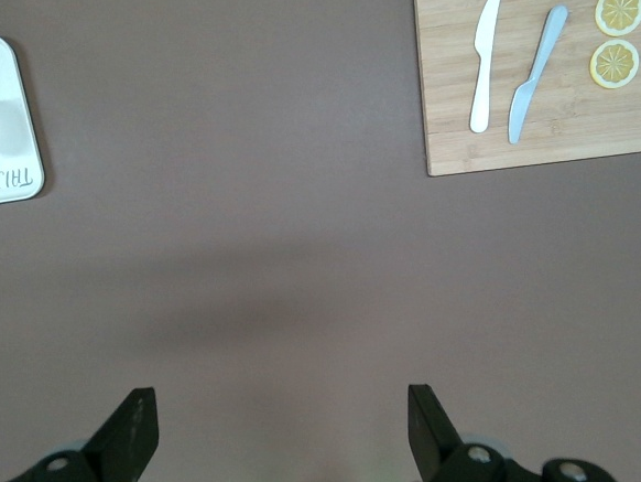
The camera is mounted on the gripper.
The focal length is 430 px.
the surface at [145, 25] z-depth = 55.4 cm
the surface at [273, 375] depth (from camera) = 62.5 cm
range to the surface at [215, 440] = 64.2 cm
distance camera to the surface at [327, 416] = 63.3 cm
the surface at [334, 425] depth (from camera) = 63.5 cm
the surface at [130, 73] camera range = 56.3 cm
